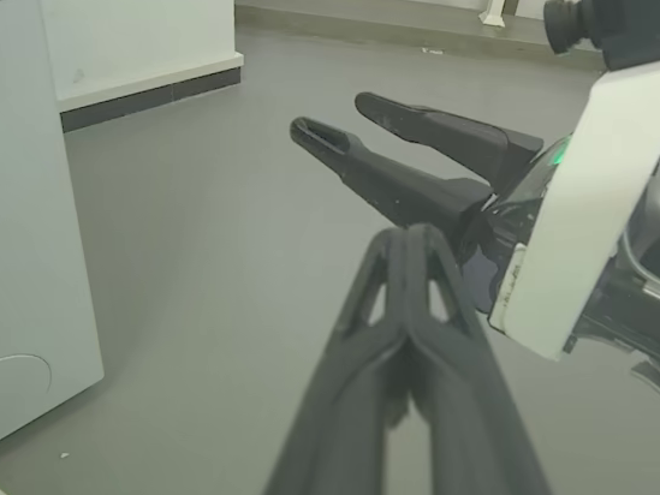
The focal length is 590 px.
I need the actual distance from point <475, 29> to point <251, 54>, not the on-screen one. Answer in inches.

roughly 27.9 in

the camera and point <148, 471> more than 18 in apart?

yes

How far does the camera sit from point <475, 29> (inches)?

roughly 70.3 in

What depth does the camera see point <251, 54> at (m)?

roughly 1.589 m

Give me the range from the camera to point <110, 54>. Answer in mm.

roughly 1196 mm

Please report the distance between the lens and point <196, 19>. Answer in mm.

roughly 1299 mm

